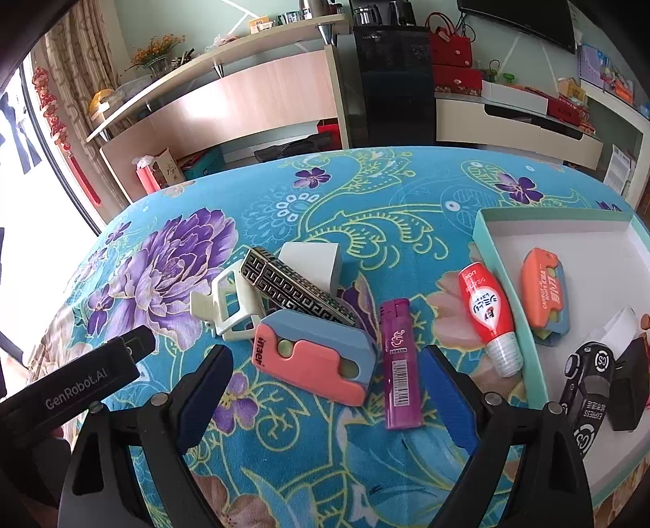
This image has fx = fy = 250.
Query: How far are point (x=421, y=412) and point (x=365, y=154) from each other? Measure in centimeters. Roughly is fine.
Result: 29 centimeters.
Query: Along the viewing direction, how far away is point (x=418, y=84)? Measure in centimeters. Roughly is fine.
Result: 78 centimeters.
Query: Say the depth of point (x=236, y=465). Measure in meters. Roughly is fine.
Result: 0.11 meters.
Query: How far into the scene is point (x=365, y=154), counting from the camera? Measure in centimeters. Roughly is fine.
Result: 29 centimeters.
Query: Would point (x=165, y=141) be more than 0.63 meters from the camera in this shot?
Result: Yes.
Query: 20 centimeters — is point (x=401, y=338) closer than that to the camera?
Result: Yes.
